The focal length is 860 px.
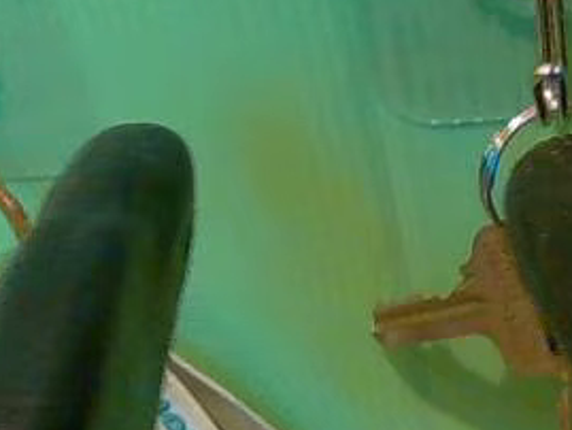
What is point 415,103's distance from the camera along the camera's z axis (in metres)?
0.12

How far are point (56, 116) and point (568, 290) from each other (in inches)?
3.59

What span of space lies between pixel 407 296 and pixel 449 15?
0.05 m

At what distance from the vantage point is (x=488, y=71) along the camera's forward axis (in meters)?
0.12

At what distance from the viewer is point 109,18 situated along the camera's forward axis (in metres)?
0.13

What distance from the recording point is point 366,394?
15.9cm

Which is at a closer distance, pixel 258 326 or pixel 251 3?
pixel 251 3

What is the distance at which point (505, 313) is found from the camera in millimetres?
132

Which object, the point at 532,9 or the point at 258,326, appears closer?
the point at 532,9

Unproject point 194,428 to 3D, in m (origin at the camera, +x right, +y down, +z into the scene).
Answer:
(-0.016, 0.038, 0.159)

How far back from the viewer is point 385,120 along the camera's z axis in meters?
0.12

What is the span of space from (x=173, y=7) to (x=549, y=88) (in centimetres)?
5.5

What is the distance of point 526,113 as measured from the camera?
11.8 cm

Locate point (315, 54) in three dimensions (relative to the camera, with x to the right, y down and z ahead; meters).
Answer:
(0.004, -0.023, 0.123)

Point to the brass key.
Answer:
[466,309]

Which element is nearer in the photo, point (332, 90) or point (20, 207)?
point (332, 90)

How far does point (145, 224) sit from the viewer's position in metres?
0.09

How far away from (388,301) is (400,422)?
28mm
